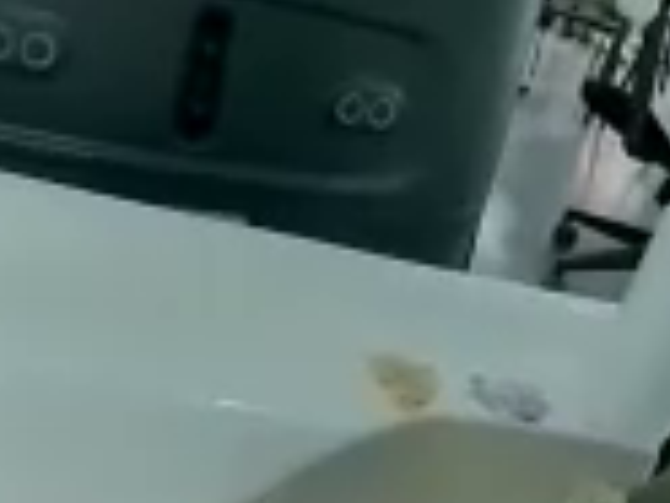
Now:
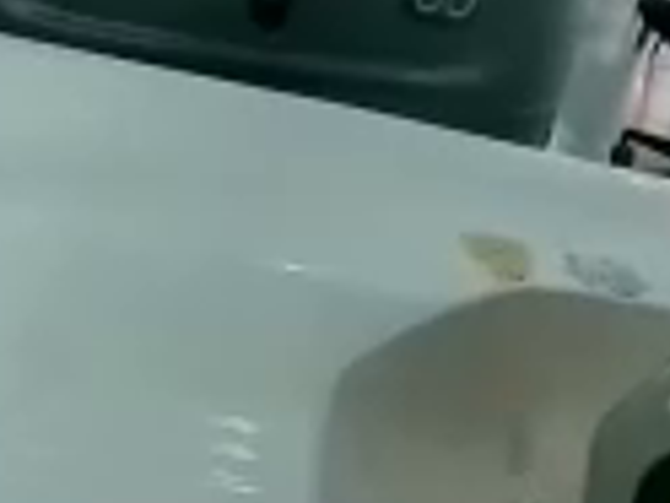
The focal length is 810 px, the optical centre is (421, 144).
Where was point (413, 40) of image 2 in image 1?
[336, 149]
